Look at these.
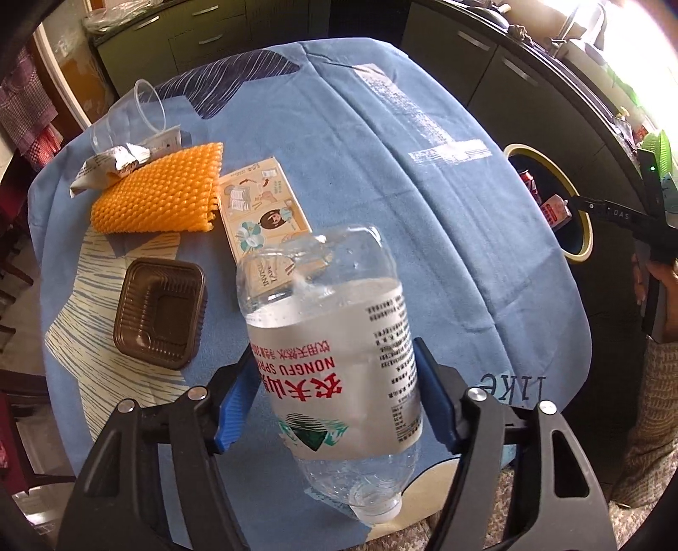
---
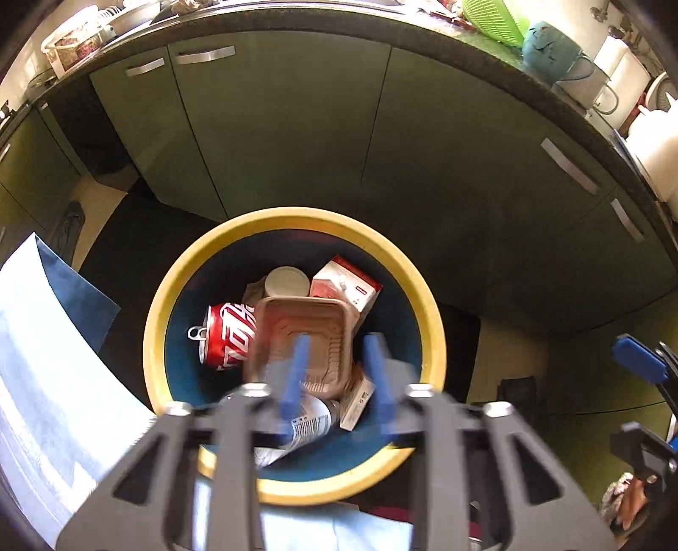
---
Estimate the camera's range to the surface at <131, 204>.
~93.0 centimetres.
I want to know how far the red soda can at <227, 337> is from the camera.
~19.3 centimetres.
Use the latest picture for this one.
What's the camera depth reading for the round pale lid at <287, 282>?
~25.8 centimetres.
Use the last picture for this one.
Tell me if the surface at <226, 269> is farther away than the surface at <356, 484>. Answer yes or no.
Yes.
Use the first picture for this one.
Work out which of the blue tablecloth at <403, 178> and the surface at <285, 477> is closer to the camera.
The surface at <285, 477>.
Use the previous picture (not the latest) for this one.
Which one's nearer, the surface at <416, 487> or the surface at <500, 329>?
The surface at <416, 487>.
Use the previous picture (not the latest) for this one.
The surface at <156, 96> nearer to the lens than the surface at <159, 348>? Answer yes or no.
No.
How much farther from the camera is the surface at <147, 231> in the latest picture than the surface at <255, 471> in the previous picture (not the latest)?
74.8 centimetres.
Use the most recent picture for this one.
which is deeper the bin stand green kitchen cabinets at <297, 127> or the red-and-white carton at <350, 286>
The bin stand green kitchen cabinets.
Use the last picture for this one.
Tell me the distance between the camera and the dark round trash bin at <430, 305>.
~18.7 centimetres.
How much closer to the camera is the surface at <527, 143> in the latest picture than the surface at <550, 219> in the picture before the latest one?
11.0 centimetres.
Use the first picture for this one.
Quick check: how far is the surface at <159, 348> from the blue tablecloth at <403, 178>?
~24.4 centimetres.
